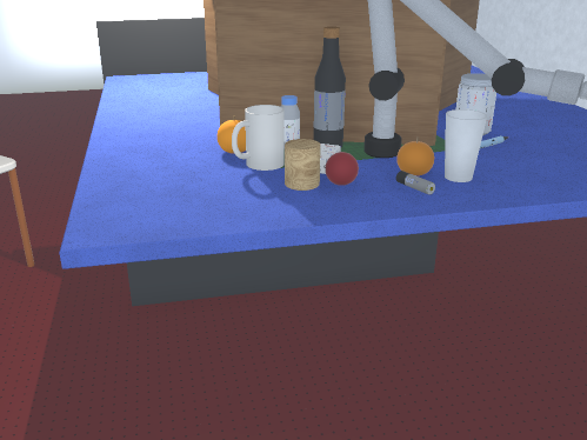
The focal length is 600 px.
> Taking the cup located at 462,142 as the reference, how far behind it is the surface at 199,99 in depth? I need it in m. Answer in JSON.
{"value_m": 0.568}
> Need depth of the bottle located at 291,118 from the camera. I need it in m. Answer in JSON.
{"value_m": 1.178}
> Camera-to-surface at 273,115 range? I need it in m. Answer in JSON.
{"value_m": 1.056}
> What's the z-distance of the cylinder located at 302,164 from the camera? I need it in m. Answer in JSON.
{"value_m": 0.989}
> Are the camera and the battery located at 415,182 separated by more than 2 m? Answer in JSON.
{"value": false}
> In this picture, how far from the camera is the surface at 540,187? I need it in m. Answer in JSON.
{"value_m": 1.026}
